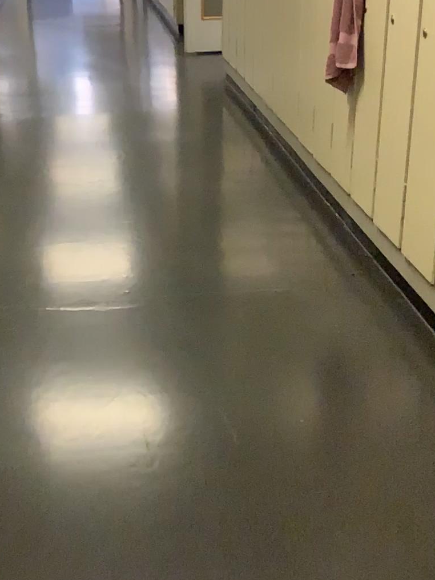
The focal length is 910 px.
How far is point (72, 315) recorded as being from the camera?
332 centimetres

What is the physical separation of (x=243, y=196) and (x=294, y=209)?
30 centimetres

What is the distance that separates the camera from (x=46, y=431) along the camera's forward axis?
2.62 m

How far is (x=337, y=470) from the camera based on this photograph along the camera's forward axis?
2455 millimetres

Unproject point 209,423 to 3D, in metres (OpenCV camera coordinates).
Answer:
(-0.03, 0.39, 2.67)

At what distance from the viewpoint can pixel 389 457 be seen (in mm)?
2505

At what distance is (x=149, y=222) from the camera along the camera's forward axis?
4238 millimetres

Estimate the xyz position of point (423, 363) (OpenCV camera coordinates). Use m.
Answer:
(0.65, 0.23, 2.97)

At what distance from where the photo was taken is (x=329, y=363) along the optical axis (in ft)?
9.80

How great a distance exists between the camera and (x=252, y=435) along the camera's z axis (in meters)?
2.61

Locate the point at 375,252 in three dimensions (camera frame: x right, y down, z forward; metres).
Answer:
(0.64, -0.15, 3.74)

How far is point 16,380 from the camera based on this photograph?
289 centimetres

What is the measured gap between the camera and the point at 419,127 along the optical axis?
10.0 feet
